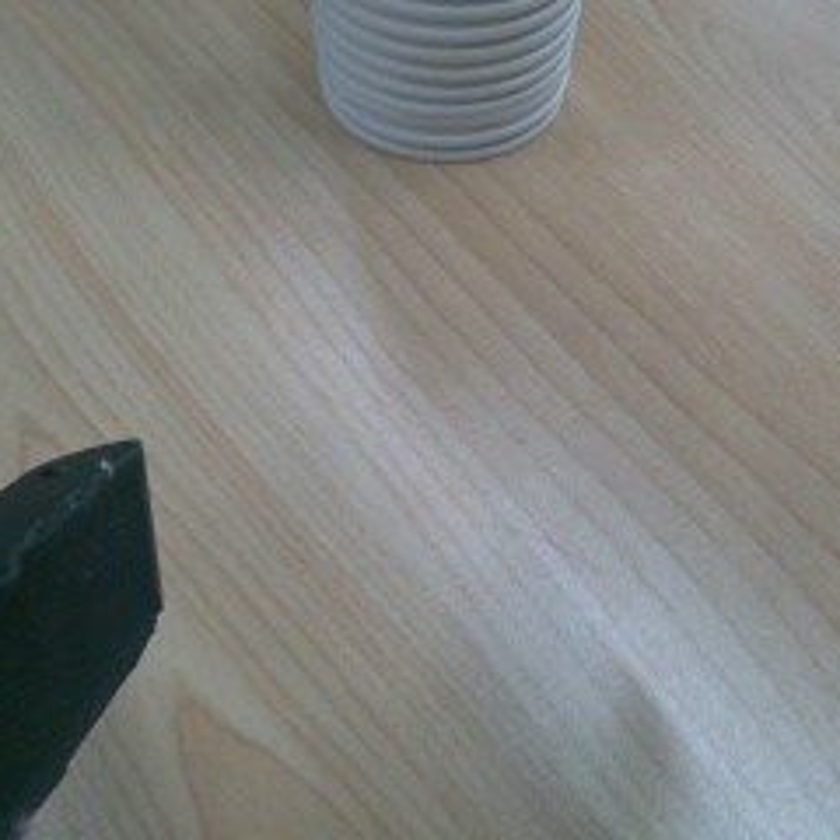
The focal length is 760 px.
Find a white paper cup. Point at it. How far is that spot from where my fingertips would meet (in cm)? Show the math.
Where the fingertips would meet: pixel (517, 463), depth ≈ 11.2 cm
White paper cup: pixel (446, 71), depth ≈ 18.7 cm
Forward = object depth − fingertip depth = 18.7 − 11.2 = 7.5 cm
Right of the fingertips ≈ -1.1 cm
Down from the fingertips ≈ -9.2 cm
Straight-line distance = √(forward² + right² + down²) = √(7.5² + (-1.1)² + (-9.2)²) = 11.9 cm
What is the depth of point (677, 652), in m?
0.148
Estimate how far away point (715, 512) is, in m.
0.163
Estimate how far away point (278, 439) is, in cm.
16.7
